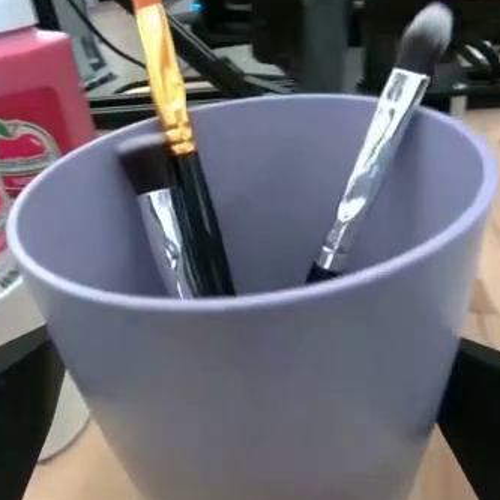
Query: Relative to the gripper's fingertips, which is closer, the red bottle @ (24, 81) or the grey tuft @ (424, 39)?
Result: the grey tuft
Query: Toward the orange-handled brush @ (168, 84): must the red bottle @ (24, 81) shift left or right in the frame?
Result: right
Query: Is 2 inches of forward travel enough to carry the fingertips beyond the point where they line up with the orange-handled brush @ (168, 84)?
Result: yep
